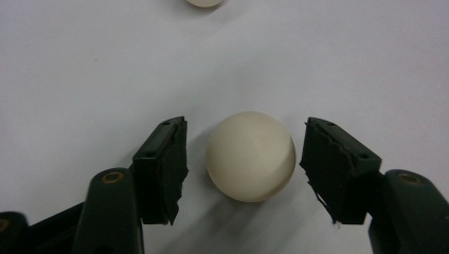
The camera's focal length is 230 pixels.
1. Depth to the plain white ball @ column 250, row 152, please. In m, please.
0.081 metres.
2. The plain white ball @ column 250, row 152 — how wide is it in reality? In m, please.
0.033 metres.
